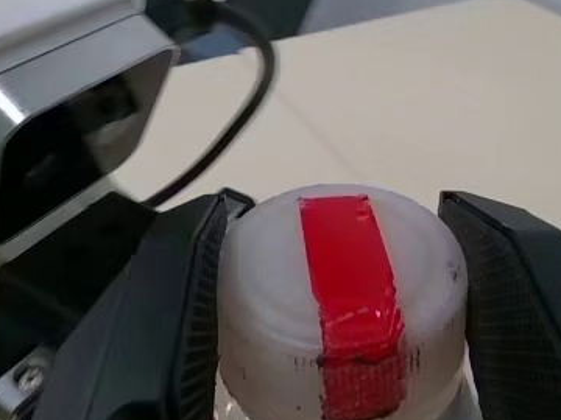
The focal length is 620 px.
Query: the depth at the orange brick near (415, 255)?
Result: can't see any orange brick
Query: How much distance separates the camera from the cap near (342, 282)?
Result: 8.2 centimetres
Query: Seen from the camera, which is farther off, the point at (131, 119) or the point at (228, 374)?
Result: the point at (131, 119)
Query: Estimate the distance between the camera and the point at (382, 199).
Result: 9.5 centimetres
